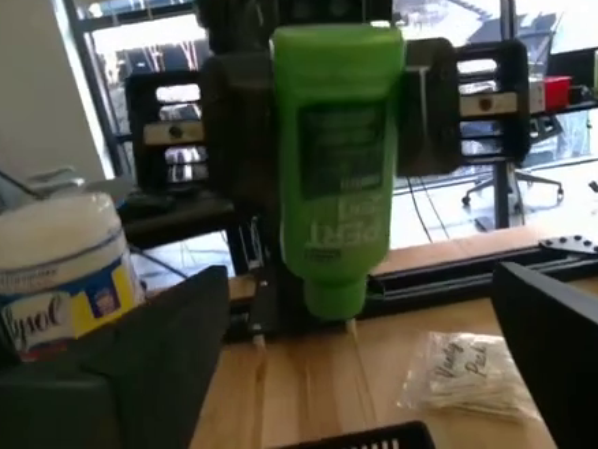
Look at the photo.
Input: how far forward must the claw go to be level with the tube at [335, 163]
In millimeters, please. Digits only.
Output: 27
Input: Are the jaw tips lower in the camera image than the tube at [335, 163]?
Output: yep
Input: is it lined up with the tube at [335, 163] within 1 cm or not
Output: nope
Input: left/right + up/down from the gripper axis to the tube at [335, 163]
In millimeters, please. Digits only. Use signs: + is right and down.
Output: (-8, -21)
